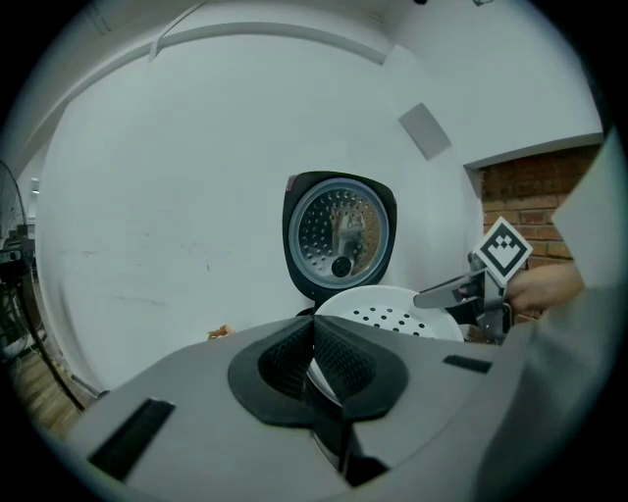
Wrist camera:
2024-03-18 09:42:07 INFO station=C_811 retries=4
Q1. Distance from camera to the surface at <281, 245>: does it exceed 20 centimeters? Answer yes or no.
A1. yes

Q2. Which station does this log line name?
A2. C_811

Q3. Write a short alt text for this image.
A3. Fisheye view from a gripper facing an open rice cooker against a white wall.

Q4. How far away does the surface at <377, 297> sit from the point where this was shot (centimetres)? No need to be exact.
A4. The camera is 28 centimeters from the surface at <377, 297>.

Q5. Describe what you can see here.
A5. A wide fisheye view shows a gripper in front of an open cooker lid and a white piece with holes, with a hand and another gripper bearing a black and white marker on the right.

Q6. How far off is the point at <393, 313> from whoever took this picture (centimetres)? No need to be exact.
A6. That's 25 centimeters.

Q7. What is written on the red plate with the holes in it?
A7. The plate with holes is white, not red.

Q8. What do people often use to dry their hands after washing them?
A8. A towel

